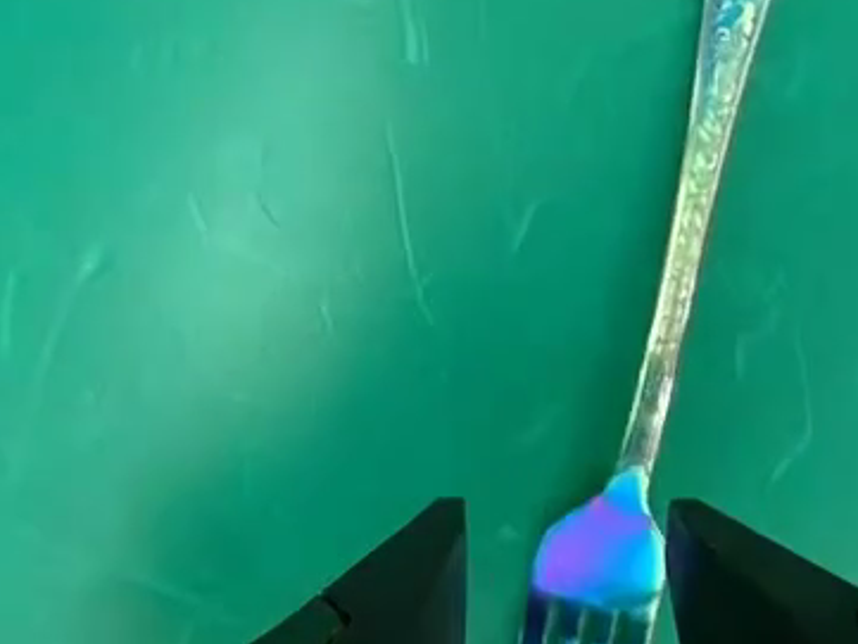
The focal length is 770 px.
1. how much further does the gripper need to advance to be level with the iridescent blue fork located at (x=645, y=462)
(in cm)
About 3.6 cm
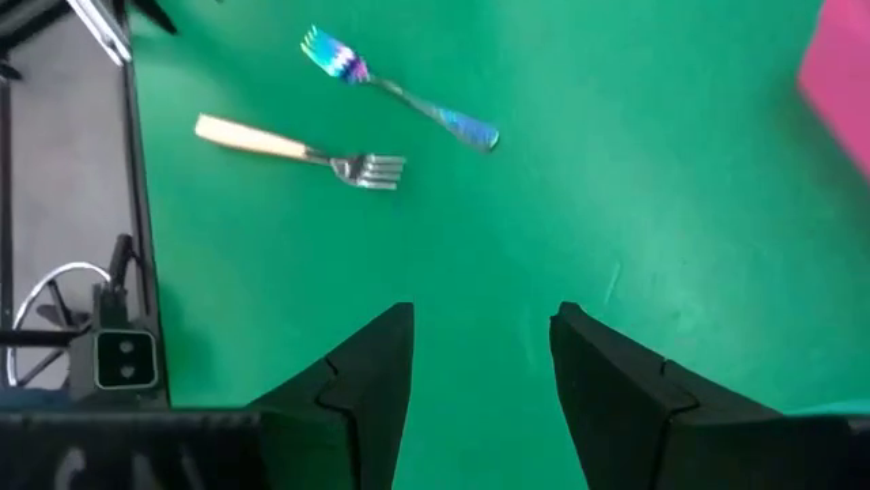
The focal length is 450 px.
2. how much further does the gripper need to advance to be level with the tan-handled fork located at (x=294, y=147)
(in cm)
About 25.4 cm
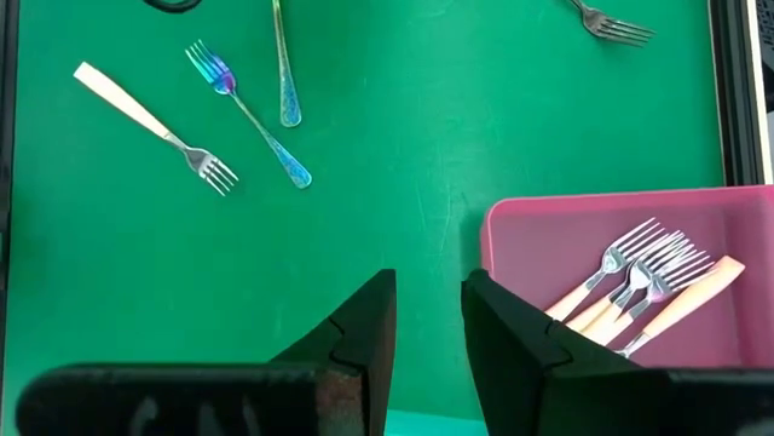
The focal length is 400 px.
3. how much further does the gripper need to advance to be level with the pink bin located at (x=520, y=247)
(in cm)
About 25.4 cm
